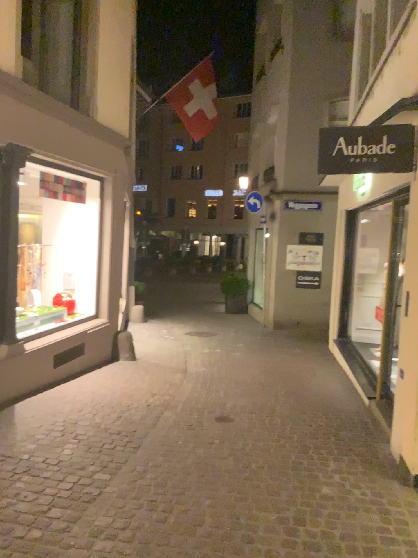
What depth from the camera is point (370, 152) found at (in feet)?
12.0

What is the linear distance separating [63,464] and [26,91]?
3.40m

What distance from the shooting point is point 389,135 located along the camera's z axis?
3656 millimetres

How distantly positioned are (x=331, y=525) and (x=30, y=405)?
3156 mm

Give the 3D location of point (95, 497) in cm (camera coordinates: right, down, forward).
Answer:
(-72, 144, 300)

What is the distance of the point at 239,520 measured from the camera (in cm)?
278

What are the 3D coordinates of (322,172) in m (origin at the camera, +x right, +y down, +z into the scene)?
(0.93, -0.82, 3.79)

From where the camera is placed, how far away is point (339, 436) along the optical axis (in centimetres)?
419

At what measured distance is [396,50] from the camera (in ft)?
14.4

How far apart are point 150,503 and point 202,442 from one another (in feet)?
3.60

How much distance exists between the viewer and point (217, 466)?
11.6ft

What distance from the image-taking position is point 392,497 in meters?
3.12

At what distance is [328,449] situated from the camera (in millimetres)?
3900

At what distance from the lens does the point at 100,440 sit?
12.8 feet

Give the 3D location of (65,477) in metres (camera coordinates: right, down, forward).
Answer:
(-0.99, 1.41, 3.23)
